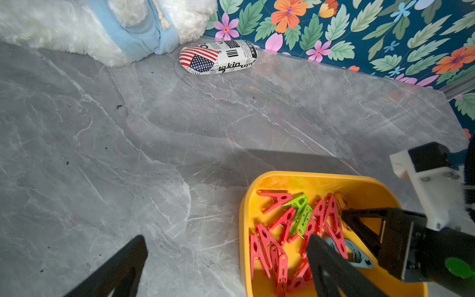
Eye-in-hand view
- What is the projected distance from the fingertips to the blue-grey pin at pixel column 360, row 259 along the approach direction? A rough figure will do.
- 8 centimeters
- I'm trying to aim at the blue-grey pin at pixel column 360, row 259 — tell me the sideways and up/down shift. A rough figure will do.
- 19 centimeters right, then 15 centimeters down
